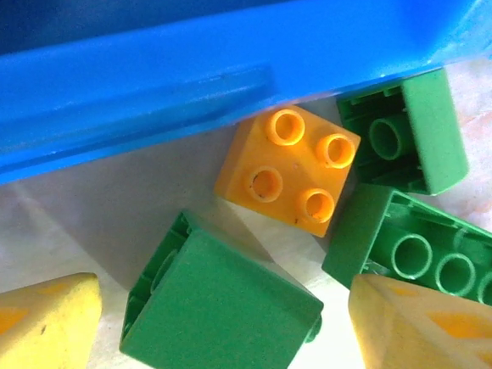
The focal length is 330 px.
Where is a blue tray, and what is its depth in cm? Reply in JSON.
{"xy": [83, 61], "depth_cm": 4.5}
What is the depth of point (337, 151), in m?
0.092
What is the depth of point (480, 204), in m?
0.128
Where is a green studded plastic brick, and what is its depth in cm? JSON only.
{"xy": [391, 235], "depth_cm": 9.7}
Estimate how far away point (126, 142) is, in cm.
7.4
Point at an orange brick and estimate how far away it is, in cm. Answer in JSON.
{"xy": [289, 159], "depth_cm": 9.0}
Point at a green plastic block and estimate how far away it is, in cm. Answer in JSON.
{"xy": [212, 303], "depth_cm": 7.6}
